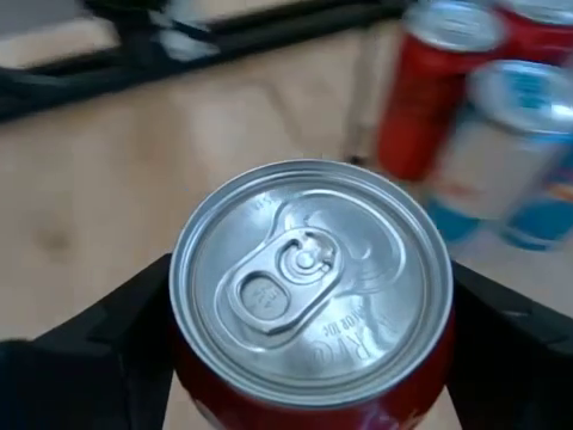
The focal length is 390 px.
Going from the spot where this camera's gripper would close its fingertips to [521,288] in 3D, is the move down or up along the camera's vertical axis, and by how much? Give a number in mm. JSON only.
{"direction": "down", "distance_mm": 33}

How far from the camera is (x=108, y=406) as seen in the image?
0.205 feet

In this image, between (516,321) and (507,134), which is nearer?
(516,321)

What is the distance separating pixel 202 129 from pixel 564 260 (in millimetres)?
355

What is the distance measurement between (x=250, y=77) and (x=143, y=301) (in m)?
0.46

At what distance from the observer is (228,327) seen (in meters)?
0.07

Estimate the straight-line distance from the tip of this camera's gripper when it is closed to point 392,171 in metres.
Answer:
0.23

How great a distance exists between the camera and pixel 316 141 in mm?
425

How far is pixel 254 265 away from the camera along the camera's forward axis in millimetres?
80

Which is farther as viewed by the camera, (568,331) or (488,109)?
(488,109)

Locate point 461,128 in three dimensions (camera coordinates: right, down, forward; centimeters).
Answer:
(9.3, -4.6, 21.2)

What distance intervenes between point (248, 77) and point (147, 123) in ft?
0.46

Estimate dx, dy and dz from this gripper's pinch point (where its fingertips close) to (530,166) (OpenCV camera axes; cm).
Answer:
(11.7, -4.3, 9.0)

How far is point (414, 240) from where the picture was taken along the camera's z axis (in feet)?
0.28

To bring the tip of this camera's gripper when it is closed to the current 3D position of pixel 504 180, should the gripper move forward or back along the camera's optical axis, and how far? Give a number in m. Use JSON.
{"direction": "forward", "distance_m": 0.100}

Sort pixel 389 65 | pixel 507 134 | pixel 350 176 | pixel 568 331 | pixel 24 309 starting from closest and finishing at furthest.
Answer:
pixel 568 331, pixel 350 176, pixel 507 134, pixel 24 309, pixel 389 65

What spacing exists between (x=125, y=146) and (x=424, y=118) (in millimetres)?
312

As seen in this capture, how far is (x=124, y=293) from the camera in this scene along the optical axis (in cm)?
8.0

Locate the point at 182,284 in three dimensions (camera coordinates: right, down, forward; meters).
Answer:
(-0.022, 0.015, 0.080)

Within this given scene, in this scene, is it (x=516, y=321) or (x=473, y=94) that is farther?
(x=473, y=94)

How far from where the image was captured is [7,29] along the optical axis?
1.848ft

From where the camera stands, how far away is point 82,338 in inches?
2.42

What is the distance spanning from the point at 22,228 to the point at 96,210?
7.2cm

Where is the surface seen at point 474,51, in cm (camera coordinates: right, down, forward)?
(11.1, -9.6, 23.6)

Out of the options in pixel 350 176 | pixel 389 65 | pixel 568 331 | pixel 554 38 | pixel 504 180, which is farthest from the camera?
pixel 389 65

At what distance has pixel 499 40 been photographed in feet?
0.79

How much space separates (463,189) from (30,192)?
1.305ft
